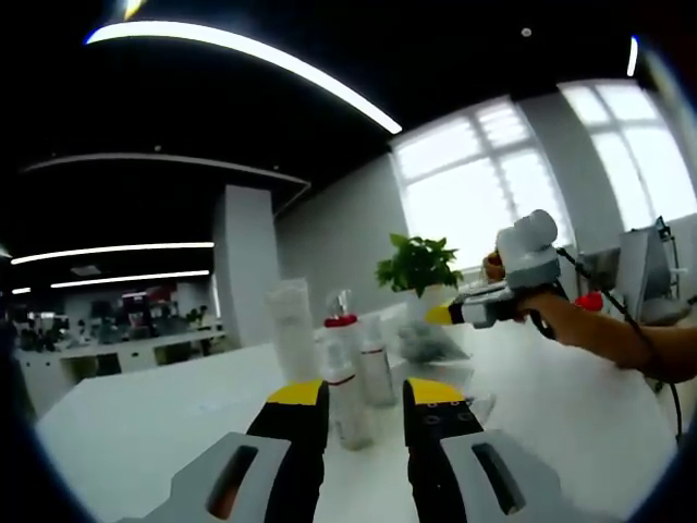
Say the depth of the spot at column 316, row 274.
130.4 inches.
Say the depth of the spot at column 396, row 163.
99.2 inches.
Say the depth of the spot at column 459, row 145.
80.8 inches.
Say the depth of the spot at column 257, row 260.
106.6 inches.
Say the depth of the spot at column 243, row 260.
100.8 inches.
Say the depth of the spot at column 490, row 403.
8.1 inches.
